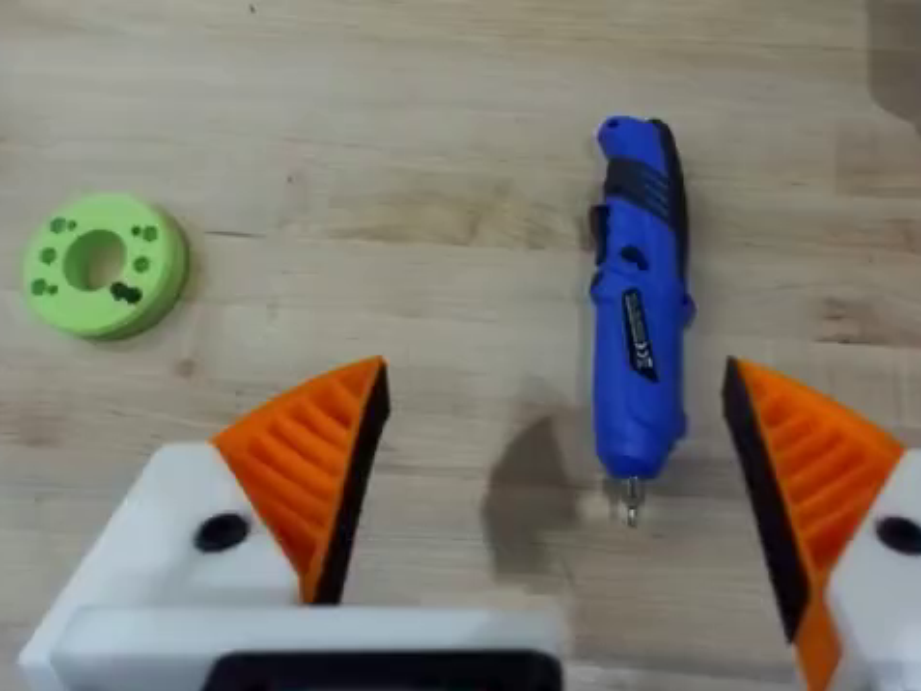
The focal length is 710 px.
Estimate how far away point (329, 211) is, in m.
0.437
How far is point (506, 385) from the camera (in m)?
0.408
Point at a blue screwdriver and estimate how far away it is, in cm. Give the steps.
Location: (641, 228)
Endpoints: (638, 120), (645, 481)
Apparent size = sqrt((645 - 638)**2 + (481 - 120)**2) = 361 px
Physical size ~ 20.2 cm
Depth = focal length * physical size / apparent size = 710 * 20.2 / 361 = 39.7 cm
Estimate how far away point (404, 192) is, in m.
0.438
